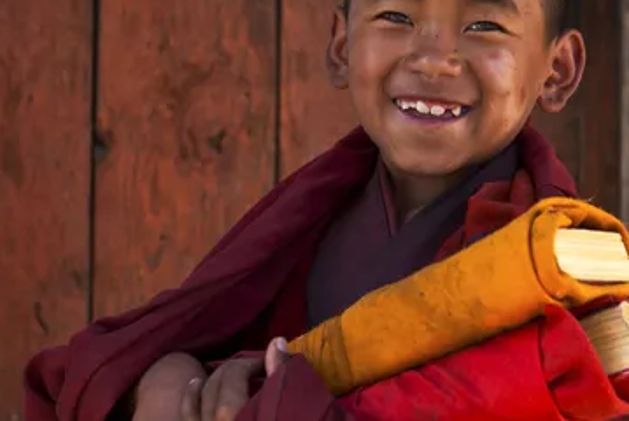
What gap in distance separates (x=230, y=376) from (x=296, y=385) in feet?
0.62

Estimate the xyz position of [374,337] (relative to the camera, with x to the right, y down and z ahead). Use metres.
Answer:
(0.04, 0.09, 2.41)

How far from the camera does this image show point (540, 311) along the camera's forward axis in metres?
2.21

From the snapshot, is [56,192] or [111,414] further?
[56,192]

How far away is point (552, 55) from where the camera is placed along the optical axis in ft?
9.52

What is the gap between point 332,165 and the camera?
306 centimetres

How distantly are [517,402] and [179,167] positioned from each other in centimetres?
289

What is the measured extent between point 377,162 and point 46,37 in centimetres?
205

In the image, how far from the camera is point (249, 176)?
509 cm

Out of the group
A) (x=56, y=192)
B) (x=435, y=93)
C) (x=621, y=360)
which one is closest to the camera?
(x=621, y=360)

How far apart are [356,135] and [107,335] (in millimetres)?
369

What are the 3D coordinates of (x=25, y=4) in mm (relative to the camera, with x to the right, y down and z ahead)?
(-441, -314, 5023)

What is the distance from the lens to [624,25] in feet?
16.1

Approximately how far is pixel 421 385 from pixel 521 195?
393mm

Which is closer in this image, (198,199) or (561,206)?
(561,206)

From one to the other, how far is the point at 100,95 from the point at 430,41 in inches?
93.8

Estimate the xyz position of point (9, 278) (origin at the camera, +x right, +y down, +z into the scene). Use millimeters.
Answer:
(-466, 103, 5026)

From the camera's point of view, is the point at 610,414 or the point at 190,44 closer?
the point at 610,414

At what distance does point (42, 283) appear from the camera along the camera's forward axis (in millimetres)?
5029

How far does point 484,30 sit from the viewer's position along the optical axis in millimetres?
2711

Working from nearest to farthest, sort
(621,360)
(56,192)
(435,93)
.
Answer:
1. (621,360)
2. (435,93)
3. (56,192)

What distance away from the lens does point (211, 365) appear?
282 cm

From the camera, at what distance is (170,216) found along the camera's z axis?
508cm
